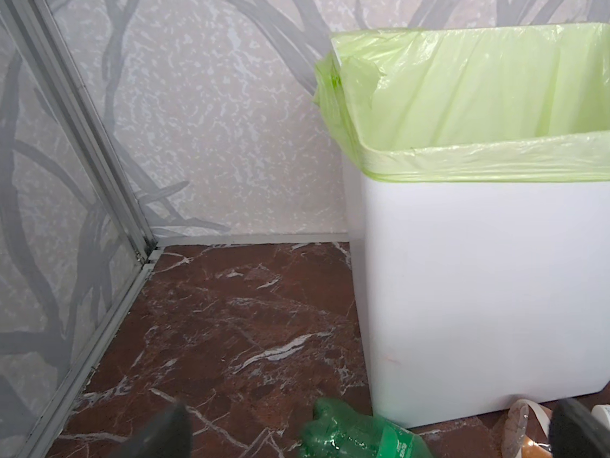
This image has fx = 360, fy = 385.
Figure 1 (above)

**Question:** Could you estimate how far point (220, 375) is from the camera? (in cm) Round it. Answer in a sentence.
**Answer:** The distance from the camera to point (220, 375) is 47 centimetres.

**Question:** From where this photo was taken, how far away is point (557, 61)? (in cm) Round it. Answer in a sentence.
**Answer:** Measured from the camera, point (557, 61) is 34 centimetres away.

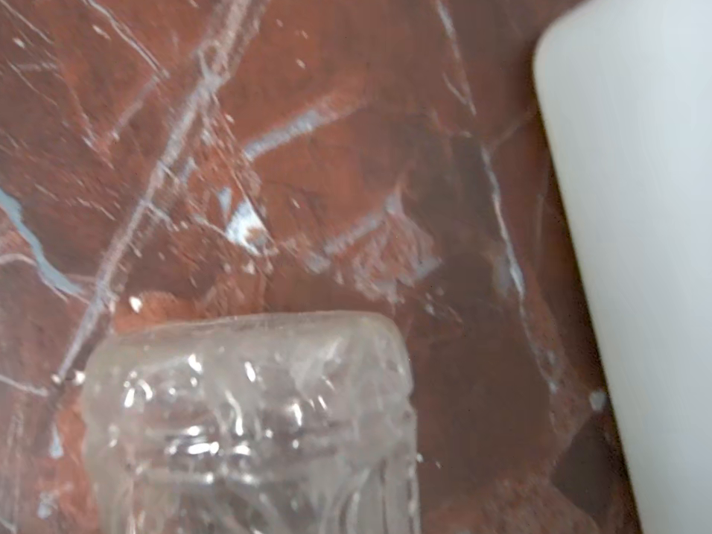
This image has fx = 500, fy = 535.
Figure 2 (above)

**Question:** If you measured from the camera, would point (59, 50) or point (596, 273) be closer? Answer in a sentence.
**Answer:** Comparing point (59, 50) and point (596, 273), the smaller distance from the camera belongs to point (59, 50).

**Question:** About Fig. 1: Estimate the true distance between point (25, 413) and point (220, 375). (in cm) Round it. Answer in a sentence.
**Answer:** From point (25, 413) to point (220, 375) it is 23 centimetres.

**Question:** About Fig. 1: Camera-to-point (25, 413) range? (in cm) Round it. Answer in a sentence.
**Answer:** From where the picture was taken, point (25, 413) is about 51 centimetres away.

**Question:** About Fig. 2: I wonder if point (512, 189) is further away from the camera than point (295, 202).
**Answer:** yes

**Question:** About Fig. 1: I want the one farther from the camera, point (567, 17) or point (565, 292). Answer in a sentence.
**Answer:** Of the two, point (567, 17) and point (565, 292), the farther is point (567, 17).

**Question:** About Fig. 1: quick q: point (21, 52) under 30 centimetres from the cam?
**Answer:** no

